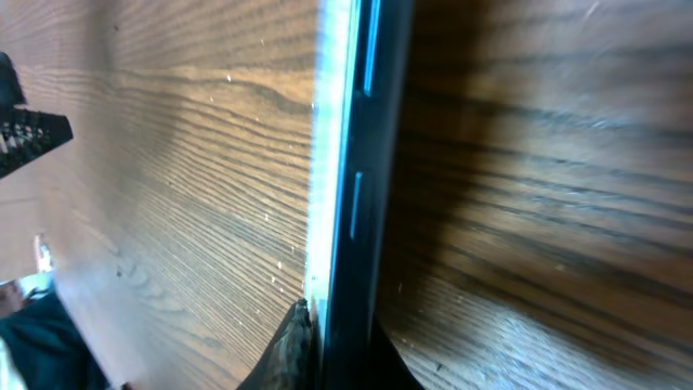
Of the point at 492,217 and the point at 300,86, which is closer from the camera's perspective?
the point at 492,217

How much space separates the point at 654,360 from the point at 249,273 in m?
0.157

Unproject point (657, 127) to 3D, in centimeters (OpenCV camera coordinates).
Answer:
(6.3, -1.3, 6.9)

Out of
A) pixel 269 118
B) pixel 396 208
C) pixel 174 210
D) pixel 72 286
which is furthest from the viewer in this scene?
pixel 72 286

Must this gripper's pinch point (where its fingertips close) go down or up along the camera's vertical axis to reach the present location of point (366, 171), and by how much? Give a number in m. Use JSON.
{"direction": "up", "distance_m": 0.040}

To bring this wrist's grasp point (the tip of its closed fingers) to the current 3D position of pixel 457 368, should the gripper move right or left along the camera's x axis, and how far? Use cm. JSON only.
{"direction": "right", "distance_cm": 3.6}

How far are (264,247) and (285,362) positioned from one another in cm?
10.9

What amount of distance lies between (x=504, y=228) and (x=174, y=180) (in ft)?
0.643

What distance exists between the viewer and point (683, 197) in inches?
2.71

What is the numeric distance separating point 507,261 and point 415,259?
0.028m

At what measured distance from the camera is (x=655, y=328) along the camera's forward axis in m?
0.076

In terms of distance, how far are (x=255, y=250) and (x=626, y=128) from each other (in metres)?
0.151

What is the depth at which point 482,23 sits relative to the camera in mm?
86

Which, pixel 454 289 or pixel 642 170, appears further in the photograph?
pixel 454 289

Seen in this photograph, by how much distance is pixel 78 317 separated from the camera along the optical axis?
0.562 m

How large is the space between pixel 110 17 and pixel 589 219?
294 millimetres

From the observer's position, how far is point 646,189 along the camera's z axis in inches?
2.84

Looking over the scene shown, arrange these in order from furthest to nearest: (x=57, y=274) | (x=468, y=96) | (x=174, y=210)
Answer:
1. (x=57, y=274)
2. (x=174, y=210)
3. (x=468, y=96)

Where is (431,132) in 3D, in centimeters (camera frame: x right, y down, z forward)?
(2.5, -1.7, 10.1)

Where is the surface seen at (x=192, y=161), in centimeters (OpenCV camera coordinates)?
(-8.6, -1.8, 19.9)

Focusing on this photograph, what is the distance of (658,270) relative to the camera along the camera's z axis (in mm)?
73

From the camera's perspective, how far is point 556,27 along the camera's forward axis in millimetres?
77

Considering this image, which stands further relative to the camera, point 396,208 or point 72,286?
point 72,286

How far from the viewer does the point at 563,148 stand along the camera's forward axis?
0.080 meters

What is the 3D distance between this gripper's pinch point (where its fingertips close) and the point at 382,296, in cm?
3.4

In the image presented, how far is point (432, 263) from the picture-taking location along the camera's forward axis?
0.109m

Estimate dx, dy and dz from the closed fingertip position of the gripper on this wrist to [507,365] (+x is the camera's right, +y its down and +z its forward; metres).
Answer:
(0.047, 0.014, 0.005)
